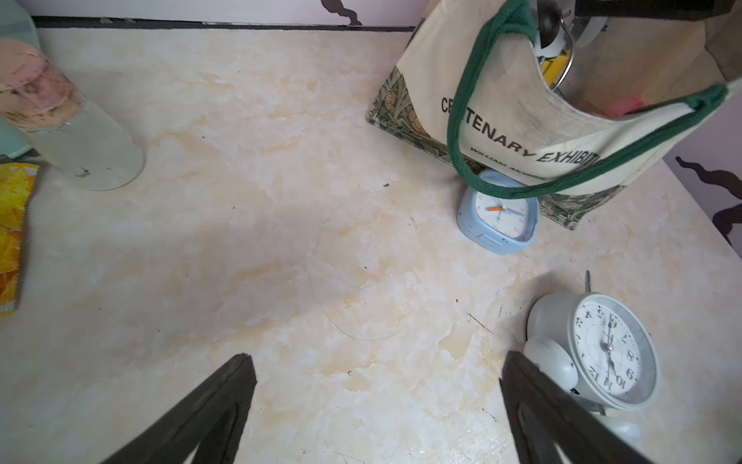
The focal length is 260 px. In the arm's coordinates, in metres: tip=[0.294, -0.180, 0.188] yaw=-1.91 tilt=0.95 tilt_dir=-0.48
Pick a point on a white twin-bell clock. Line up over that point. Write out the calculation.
White twin-bell clock: at (602, 349)
Spot straight below the gripper: (338, 365)
Offset right in the picture ≈ 0.272 m
Offset up in the picture ≈ 0.013 m
Picture right, in the arm's axes = (cos(yaw), sin(yaw)) = (cos(-1.91), sin(-1.91)) = (-0.333, -0.943)
Picture up, in the arm's axes = (-sin(yaw), cos(yaw)) = (0.943, -0.333)
Move = offset right × picture right + offset up × picture up = 0.272 × (-0.333, -0.943) + 0.013 × (0.943, -0.333) = (-0.078, -0.261) m
Target = tip + move = (0.294, -0.180) + (-0.078, -0.261) = (0.216, -0.441) m
Distance to move = √((-0.078)² + (-0.261)²) = 0.272 m
Already lined up (within 0.02 m)? 0.272 ≥ 0.02, so no
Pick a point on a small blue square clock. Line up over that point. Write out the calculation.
Small blue square clock: at (498, 212)
Spot straight below the gripper: (338, 365)
Offset right in the picture ≈ 0.191 m
Offset up in the picture ≈ 0.162 m
Picture right, in the arm's axes = (cos(yaw), sin(yaw)) = (cos(-1.91), sin(-1.91)) = (-0.333, -0.943)
Picture up, in the arm's axes = (-sin(yaw), cos(yaw)) = (0.943, -0.333)
Move = offset right × picture right + offset up × picture up = 0.191 × (-0.333, -0.943) + 0.162 × (0.943, -0.333) = (0.089, -0.234) m
Target = tip + move = (0.294, -0.180) + (0.089, -0.234) = (0.383, -0.414) m
Distance to move = √(0.089² + (-0.234)²) = 0.250 m
Already lined up (within 0.02 m)? 0.250 ≥ 0.02, so no
